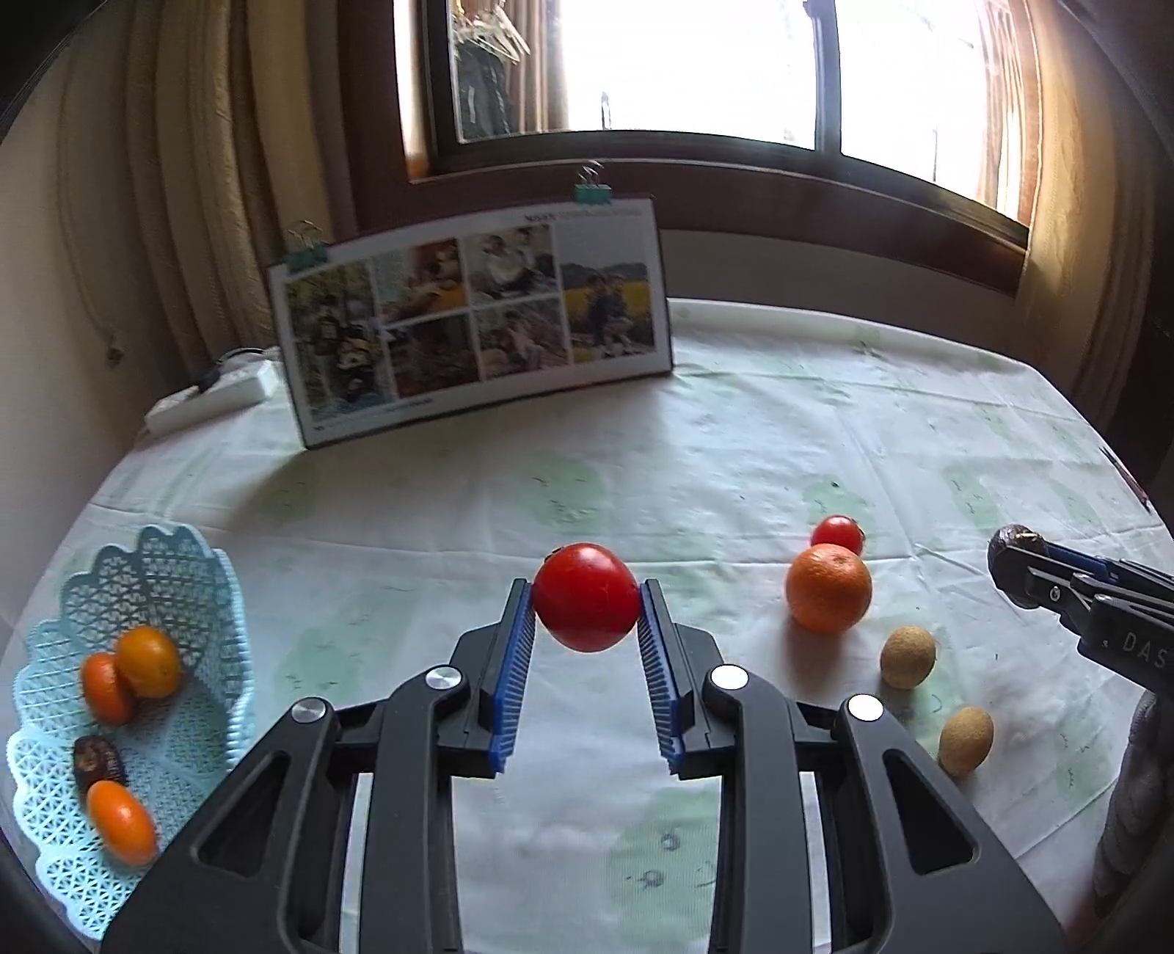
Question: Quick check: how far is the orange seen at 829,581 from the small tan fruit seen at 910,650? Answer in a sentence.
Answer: The direct distance between the orange seen at 829,581 and the small tan fruit seen at 910,650 works out to 5 centimeters.

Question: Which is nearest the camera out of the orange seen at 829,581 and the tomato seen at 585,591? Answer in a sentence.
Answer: Looking at the orange seen at 829,581 and the tomato seen at 585,591, the camera sits closer to the tomato.

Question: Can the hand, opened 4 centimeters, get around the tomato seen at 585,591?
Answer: Yes

